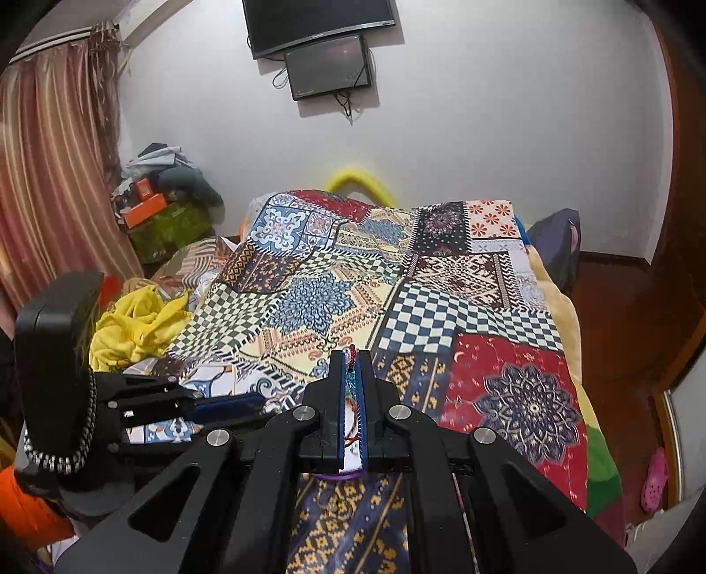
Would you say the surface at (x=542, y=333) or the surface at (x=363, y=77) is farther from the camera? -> The surface at (x=363, y=77)
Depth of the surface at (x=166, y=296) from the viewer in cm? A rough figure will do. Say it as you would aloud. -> Eighty-eight centimetres
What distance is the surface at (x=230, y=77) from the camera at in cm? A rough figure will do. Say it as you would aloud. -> One hundred nine centimetres
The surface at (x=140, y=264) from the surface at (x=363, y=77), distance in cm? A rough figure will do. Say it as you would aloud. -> One hundred eighty-two centimetres
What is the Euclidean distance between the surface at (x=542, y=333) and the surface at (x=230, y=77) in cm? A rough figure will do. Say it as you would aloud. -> One hundred seventy-six centimetres
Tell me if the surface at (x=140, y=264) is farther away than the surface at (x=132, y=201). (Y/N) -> Y
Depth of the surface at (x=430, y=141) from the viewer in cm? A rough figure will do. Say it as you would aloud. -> One hundred thirteen centimetres
